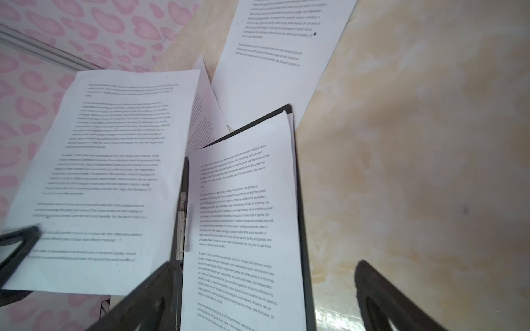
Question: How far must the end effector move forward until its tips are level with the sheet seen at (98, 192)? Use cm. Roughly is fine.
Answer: Approx. 13 centimetres.

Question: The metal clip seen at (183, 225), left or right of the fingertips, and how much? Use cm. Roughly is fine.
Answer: Left: 13 centimetres.

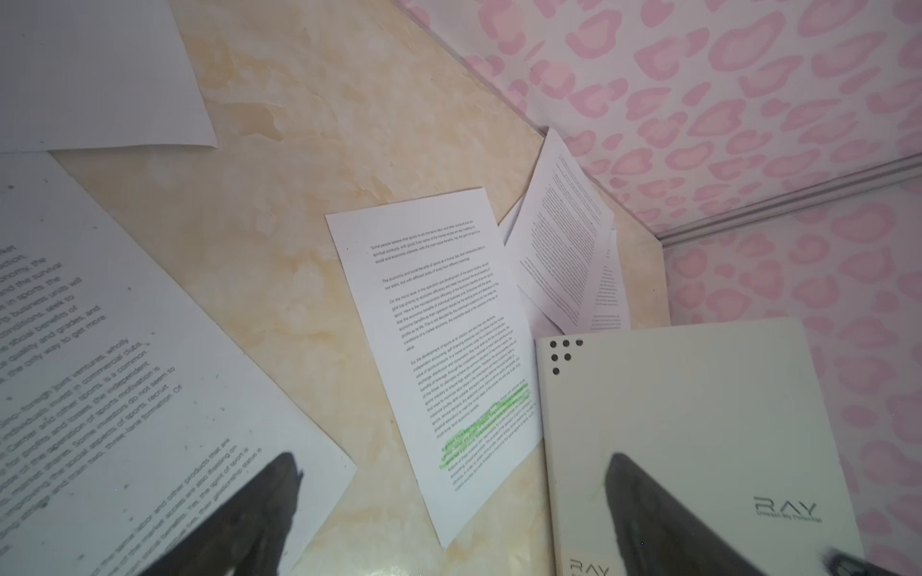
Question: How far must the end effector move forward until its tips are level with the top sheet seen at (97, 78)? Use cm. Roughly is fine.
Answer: Approx. 18 centimetres.

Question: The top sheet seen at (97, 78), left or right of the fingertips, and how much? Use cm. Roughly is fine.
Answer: Left: 22 centimetres.

